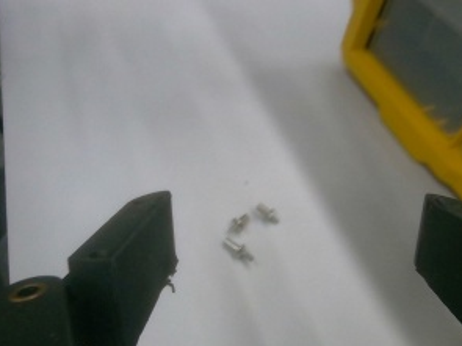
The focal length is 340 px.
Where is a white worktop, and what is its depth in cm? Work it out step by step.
Location: (90, 118)
Edge pixels: (7, 187), (445, 187)
Apparent span = 445 - 7 = 438 px
Actual span ≈ 29.4 cm
Depth = focal length · actual span / apparent span = 340 · 29.4 / 438 = 22.8 cm
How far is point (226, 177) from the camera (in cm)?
23.1
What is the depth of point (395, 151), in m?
0.268
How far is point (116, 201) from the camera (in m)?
0.209
